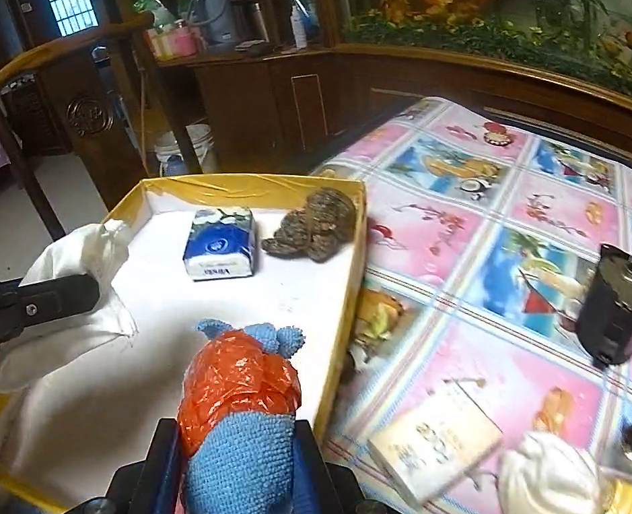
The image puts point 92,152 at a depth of 768mm.
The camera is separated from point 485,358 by 266mm.
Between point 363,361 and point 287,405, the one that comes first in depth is point 287,405.
